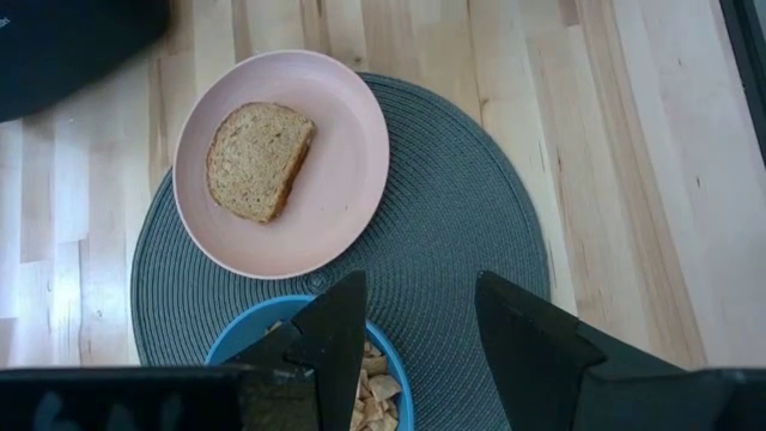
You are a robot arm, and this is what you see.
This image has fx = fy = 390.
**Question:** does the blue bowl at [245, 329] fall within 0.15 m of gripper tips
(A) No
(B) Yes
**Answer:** A

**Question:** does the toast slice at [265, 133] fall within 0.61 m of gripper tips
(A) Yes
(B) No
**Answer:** A

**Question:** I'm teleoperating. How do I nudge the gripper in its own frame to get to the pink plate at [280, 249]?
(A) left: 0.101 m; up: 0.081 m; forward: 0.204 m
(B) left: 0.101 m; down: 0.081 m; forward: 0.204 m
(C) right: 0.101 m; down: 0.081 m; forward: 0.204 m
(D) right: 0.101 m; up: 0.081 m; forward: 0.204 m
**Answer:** B

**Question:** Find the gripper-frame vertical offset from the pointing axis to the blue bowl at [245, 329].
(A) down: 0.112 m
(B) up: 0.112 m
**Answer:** A

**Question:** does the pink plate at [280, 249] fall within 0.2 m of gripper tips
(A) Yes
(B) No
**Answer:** B

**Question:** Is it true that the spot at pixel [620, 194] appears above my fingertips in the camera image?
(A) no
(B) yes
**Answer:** B

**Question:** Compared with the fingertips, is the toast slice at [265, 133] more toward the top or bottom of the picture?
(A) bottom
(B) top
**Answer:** B

